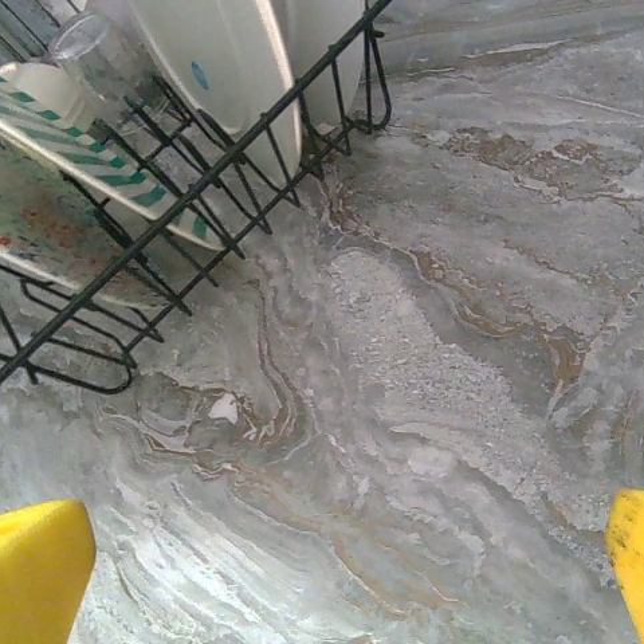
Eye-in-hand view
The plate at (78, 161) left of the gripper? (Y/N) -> Y.
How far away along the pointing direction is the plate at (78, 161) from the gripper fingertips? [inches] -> 7.6
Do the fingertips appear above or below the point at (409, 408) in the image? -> Below.
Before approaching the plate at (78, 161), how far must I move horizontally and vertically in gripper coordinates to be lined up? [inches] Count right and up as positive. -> -5.1, 1.4
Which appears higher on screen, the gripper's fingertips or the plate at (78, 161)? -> The plate at (78, 161).
